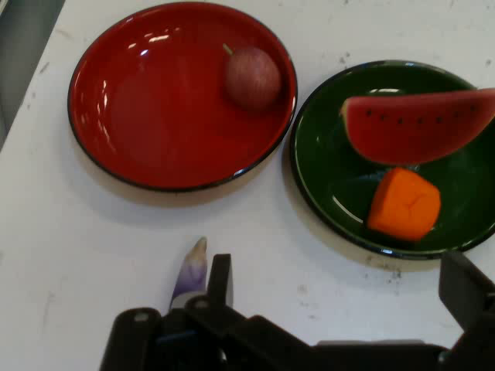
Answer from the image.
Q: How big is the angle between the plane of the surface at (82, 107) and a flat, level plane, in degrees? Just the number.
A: 60
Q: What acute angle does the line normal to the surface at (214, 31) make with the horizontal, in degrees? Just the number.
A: 49
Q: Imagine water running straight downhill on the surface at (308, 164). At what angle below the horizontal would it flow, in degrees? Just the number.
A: 50
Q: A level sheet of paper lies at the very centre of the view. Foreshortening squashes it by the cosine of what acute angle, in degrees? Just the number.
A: 26
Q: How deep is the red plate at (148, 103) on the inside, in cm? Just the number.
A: 4.0
